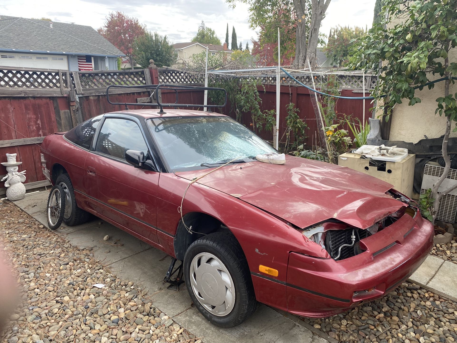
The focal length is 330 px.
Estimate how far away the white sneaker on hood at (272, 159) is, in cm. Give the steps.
Opposite edges: (255, 157), (285, 159)
Real size: about 30.6 cm
Apparent size = sqrt((285 - 255)^2 + (159 - 157)^2) = 30 px
Distance = focal length * real size / apparent size = 330 * 30.6 / 30 = 336.6 cm
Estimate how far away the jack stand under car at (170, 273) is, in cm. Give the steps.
Opposite edges: (181, 261), (170, 289)
Real size: about 28.2 cm
Apparent size = sqrt((181 - 170)^2 + (289 - 261)^2) = 30 px
Distance = focal length * real size / apparent size = 330 * 28.2 / 30 = 310.2 cm
